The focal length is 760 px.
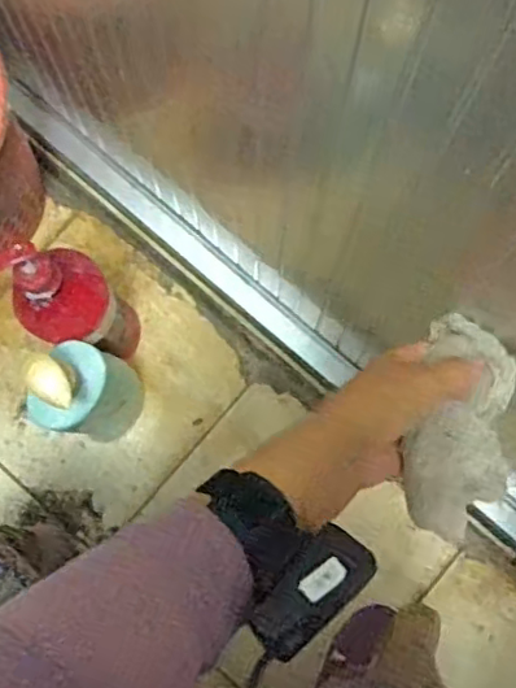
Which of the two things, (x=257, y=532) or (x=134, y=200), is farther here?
(x=134, y=200)

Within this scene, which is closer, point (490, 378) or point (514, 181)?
point (490, 378)

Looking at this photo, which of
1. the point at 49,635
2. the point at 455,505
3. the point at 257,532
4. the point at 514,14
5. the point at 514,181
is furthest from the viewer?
the point at 514,181

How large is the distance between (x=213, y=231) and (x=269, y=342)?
13.9cm

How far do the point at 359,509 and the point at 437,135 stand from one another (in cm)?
38.0

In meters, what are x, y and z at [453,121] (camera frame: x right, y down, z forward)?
(0.181, -0.205, 0.722)

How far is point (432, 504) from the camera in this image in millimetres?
488

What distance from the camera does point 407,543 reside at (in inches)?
32.16

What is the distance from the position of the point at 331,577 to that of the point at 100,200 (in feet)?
2.12

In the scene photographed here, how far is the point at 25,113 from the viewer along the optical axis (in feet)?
2.87

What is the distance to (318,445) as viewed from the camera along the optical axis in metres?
0.44

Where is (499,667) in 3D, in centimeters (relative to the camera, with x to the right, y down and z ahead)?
(25.6, 34.3, 79.2)

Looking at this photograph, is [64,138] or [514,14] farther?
[64,138]

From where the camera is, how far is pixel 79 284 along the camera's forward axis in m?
0.72

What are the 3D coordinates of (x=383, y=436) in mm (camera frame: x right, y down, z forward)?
(75, 57, 457)

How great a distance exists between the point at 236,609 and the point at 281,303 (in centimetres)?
47.6

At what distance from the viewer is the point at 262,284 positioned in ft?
2.70

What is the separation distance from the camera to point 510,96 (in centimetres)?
69.1

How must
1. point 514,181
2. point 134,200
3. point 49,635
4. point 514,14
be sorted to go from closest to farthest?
point 49,635
point 514,14
point 514,181
point 134,200

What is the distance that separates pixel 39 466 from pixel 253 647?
1.879 feet

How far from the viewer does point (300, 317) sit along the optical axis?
2.670 ft

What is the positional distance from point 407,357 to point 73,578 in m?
0.25

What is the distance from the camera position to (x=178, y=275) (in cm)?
91.5
